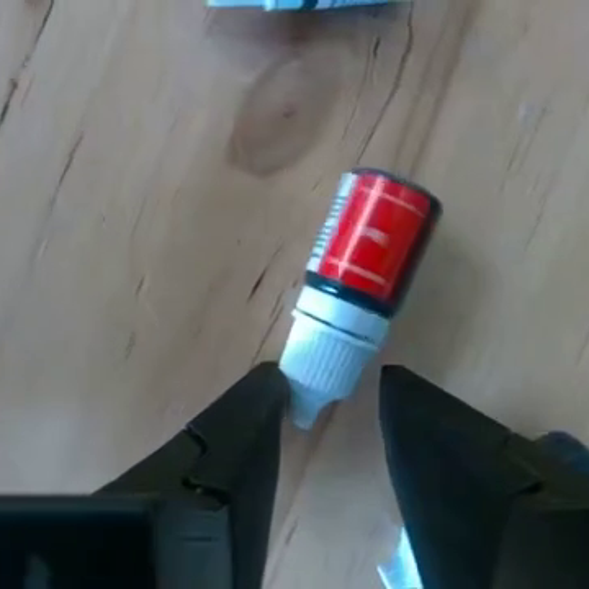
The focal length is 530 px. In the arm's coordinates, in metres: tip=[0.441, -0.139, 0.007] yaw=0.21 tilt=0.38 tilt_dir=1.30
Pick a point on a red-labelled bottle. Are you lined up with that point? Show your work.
Red-labelled bottle: pixel (367, 260)
Spot straight below the gripper: (339, 391)
Error right in the image ≈ -0.003 m
Error up in the image ≈ 0.025 m
Image right, in the arm's axes = (cos(yaw), sin(yaw)) = (cos(0.21), sin(0.21)) = (0.978, 0.208)
Image up, in the arm's axes = (-sin(yaw), cos(yaw)) = (-0.208, 0.978)
Move = error right × image right + error up × image up = -0.003 × (0.978, 0.208) + 0.025 × (-0.208, 0.978) = (-0.008, 0.024) m
New position = tip + move = (0.441, -0.139) + (-0.008, 0.024) = (0.433, -0.115) m
Distance to move = √((-0.008)² + 0.024²) = 0.025 m
Lined up (within 0.02 m)? 0.025 ≥ 0.02, so no
